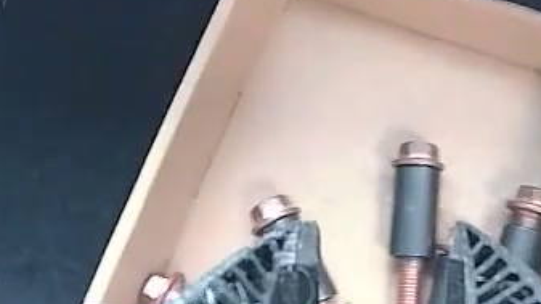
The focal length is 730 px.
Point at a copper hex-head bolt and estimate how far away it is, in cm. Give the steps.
Location: (419, 166)
Edge pixels: (390, 241), (433, 242)
Span in the image = √((433 - 390)² + (242 - 241)²) = 43 px
Actual span ≈ 1.6 cm
Depth = focal length × actual span / span in the image = 730 × 1.6 / 43 = 27.2 cm
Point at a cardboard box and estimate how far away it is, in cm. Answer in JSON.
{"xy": [333, 55], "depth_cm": 31.2}
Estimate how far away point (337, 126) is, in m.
0.304
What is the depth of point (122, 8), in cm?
33.1
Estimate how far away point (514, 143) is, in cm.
29.2
